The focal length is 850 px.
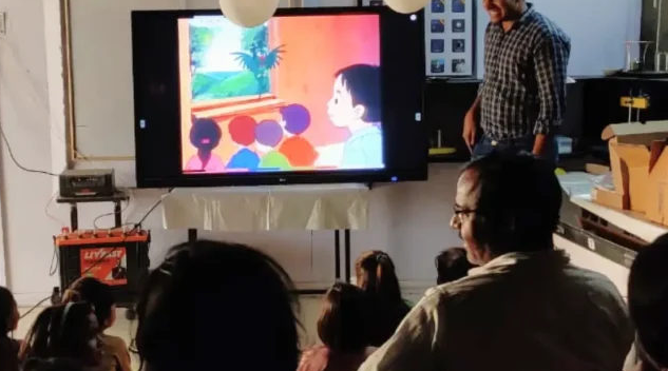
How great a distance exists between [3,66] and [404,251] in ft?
8.15

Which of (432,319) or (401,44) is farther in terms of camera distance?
(401,44)

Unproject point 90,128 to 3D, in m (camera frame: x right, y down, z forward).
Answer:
(-1.33, -0.32, 4.56)

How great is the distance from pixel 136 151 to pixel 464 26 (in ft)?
6.26

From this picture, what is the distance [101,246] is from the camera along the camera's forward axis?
13.8ft

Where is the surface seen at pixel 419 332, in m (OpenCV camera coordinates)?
(0.15, 0.26, 1.52)

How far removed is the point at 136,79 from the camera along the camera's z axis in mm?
4143

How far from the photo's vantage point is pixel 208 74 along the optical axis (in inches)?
167

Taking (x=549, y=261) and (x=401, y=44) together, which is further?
(x=401, y=44)

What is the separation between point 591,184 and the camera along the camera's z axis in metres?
4.06

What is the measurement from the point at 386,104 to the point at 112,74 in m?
1.49

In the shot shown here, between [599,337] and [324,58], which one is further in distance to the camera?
[324,58]

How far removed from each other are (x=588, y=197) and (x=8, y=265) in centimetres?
310

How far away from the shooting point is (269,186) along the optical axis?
14.4 feet

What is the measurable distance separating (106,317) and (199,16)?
6.58 ft

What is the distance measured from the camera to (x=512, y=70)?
3.66m

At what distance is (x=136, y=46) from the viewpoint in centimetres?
413

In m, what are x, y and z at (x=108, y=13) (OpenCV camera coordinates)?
(-1.21, -0.93, 4.48)

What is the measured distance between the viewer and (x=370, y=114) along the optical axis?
4.34 meters

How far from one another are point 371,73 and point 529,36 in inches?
37.3

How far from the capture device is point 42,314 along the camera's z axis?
7.12 feet
